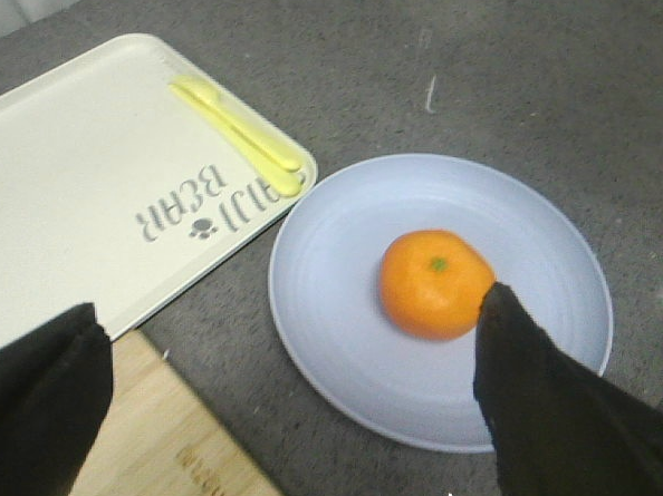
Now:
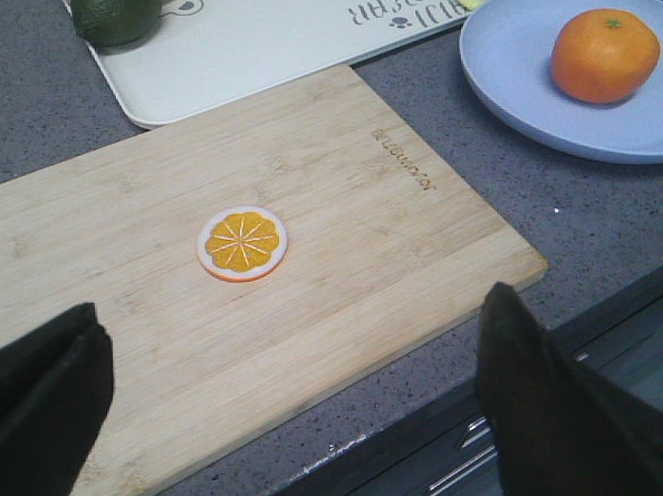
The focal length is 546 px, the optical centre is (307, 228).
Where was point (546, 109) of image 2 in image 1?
[383, 348]
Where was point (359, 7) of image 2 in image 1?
[151, 209]
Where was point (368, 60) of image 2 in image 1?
[169, 304]
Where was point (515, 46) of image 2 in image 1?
[337, 249]
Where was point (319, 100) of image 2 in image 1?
hidden
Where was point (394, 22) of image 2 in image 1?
[195, 230]
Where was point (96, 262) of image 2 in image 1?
out of view
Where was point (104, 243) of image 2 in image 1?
out of view
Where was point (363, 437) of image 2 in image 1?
out of view
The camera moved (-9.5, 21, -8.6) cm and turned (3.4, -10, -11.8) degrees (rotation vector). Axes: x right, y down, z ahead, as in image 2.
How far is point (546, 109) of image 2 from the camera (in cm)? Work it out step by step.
Same point in image 1: (383, 348)
Lens distortion: small
Corrected for the turn = (383, 348) rotated by (-3.4, 10, 11.8) degrees = (453, 411)
Parallax in y = 411 - 109 = 302 px
Pixels from centre = 411 - 228 = 183 px
Depth = (focal length * move down - pixels from centre * move ahead) / parallax = (546 * 21 - 183 * (-8.6)) / 302 = (11466 - (-1573.8)) / 302 = 13039.8 / 302 = 43.2 cm
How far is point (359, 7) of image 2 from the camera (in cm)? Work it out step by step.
Same point in image 1: (151, 209)
Lens distortion: small
Corrected for the turn = (151, 209) rotated by (-3.4, 10, 11.8) degrees = (253, 221)
Parallax in y = 221 - 7 = 214 px
Pixels from centre = 221 - 228 = -7 px
Depth = (focal length * move down - pixels from centre * move ahead) / parallax = (546 * 21 - (-7) * (-8.6)) / 214 = (11466 - 60.2) / 214 = 11405.8 / 214 = 53.3 cm
